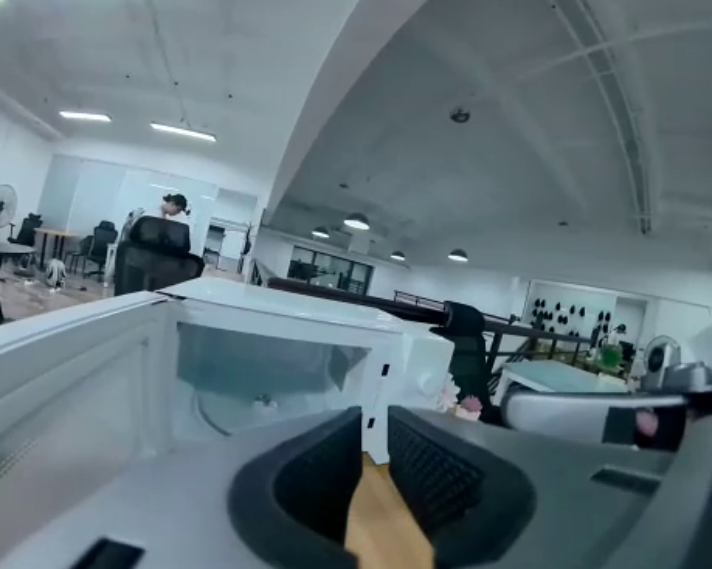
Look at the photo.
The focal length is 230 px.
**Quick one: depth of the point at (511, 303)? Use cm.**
529.7cm

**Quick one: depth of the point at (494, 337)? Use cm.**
146.2cm

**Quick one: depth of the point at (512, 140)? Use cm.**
204.9cm

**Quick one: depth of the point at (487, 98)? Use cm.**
167.5cm

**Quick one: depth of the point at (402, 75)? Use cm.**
170.6cm

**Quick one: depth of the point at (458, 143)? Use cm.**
237.1cm

